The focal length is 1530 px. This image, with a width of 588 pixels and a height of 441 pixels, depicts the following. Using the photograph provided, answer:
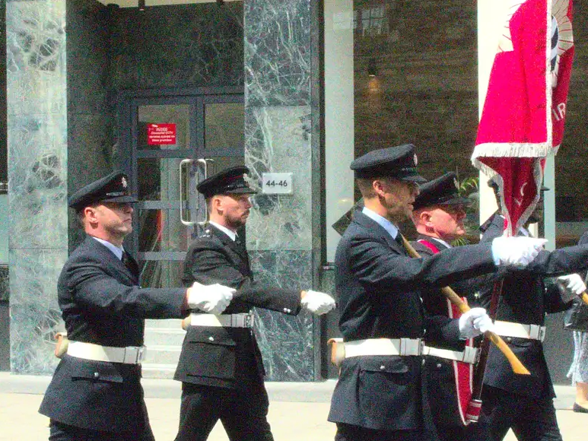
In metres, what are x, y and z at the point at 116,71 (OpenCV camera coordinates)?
(-1.91, -1.60, 16.43)

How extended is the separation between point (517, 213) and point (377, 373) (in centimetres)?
140

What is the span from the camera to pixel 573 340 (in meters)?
13.6

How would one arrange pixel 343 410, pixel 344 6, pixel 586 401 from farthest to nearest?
pixel 344 6 → pixel 586 401 → pixel 343 410

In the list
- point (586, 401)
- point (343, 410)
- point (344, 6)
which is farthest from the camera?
point (344, 6)

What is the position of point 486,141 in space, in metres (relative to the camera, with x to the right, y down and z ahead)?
(0.85, -0.35, 6.79)

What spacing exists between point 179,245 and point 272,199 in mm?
2016

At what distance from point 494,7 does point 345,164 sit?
203cm

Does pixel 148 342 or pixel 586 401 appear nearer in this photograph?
pixel 586 401

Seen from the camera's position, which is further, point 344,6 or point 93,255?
point 344,6

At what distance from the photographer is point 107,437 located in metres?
6.14

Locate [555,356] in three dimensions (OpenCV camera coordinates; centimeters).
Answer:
(240, 125, 1411)

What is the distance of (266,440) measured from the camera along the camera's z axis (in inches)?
290

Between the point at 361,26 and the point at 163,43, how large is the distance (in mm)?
2639

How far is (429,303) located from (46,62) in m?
9.66

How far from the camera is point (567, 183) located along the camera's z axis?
46.2 ft

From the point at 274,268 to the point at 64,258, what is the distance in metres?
2.21

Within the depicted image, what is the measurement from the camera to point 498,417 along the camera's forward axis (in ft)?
22.7

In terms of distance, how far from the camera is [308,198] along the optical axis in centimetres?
1438

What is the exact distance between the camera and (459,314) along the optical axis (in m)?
7.16

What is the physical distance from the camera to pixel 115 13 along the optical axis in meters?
16.5

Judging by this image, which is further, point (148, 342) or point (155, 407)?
point (148, 342)

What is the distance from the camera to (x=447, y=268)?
5.56m
